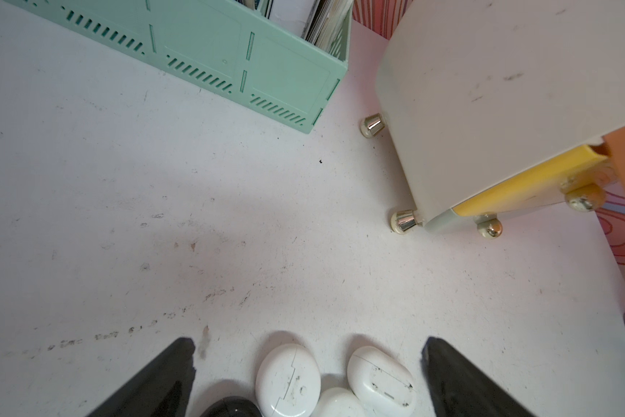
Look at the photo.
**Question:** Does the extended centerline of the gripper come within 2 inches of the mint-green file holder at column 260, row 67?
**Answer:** No

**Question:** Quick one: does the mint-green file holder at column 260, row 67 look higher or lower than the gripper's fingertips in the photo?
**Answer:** Higher

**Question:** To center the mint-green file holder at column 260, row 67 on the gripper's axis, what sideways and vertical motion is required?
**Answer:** Left 1.7 inches, up 3.9 inches

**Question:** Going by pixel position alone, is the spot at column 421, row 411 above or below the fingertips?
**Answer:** Below

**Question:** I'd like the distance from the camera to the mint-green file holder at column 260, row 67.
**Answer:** 8.7 inches

